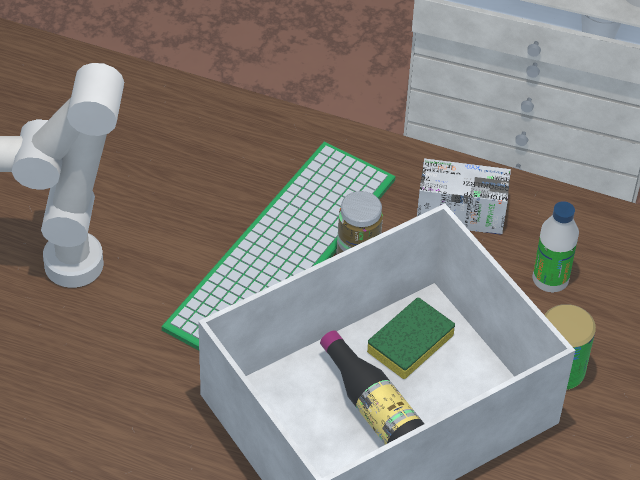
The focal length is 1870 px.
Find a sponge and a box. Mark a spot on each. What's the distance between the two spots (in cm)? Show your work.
Sponge: pixel (411, 338), depth ≈ 265.0 cm
Box: pixel (466, 193), depth ≈ 276.7 cm
Gap in the image plane ≈ 22.6 cm
Depth gap = 276.7 − 265.0 = 11.7 cm
Total distance = √(gap in the image plane² + depth gap²) = √(22.6² + 11.7²) = 25.4 cm
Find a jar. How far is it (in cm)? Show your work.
Position in the image: (358, 220)
Edges: (359, 243), (362, 191)
Span in the image = √((362 − 359)² + (243 − 191)²) = 52 px
Real span ≈ 7.5 cm
Depth = focal length × real span / span in the image = 1870 × 7.5 / 52 = 269.7 cm
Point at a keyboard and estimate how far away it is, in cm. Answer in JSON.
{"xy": [281, 237], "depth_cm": 278.1}
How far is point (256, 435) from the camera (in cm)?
246.8
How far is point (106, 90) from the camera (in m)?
2.45
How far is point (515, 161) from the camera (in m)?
4.08
